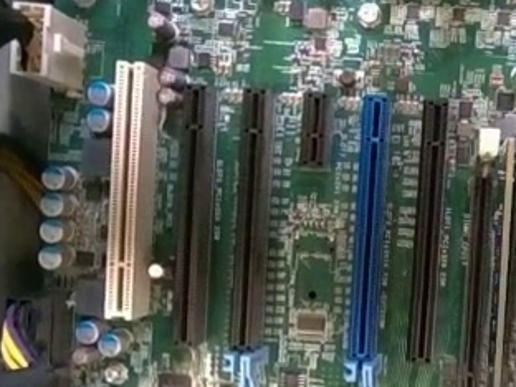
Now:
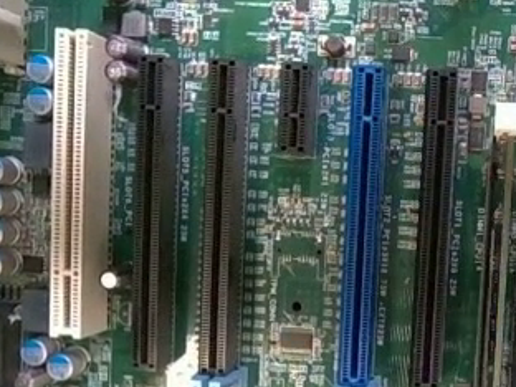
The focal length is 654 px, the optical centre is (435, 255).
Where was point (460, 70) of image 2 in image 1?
[450, 100]
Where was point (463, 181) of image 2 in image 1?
[452, 191]
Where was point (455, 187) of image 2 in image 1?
[446, 196]
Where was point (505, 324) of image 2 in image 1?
[485, 310]
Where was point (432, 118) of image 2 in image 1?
[428, 139]
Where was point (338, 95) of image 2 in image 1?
[349, 119]
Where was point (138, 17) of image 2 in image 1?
[182, 51]
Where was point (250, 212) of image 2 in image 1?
[273, 215]
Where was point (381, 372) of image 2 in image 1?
[382, 351]
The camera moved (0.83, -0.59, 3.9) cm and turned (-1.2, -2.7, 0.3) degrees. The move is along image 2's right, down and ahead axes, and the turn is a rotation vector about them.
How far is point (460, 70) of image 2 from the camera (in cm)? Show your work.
Match in image 1: (450, 100)
Lens distortion: small
With the camera's turn undone = (450, 100) rotated by (1.2, 2.7, -0.3) degrees = (480, 85)
Parallax in x = 480 - 460 = 20 px
Pixels from centre = 480 - 435 = 45 px
Depth = (focal length × move right - pixels from centre × move ahead) / parallax = (654 × 0.83 - 45 × 3.9) / 20 = (542.82 - 175.5) / 20 = 367.32 / 20 = 18.4 cm
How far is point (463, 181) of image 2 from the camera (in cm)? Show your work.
Match in image 1: (452, 191)
Lens distortion: small
With the camera's turn undone = (452, 191) rotated by (1.2, 2.7, -0.3) degrees = (483, 177)
Parallax in x = 483 - 463 = 20 px
Pixels from centre = 483 - 435 = 48 px
Depth = (focal length × move right - pixels from centre × move ahead) / parallax = (654 × 0.83 - 48 × 3.9) / 20 = (542.82 - 187.2) / 20 = 355.62 / 20 = 17.8 cm
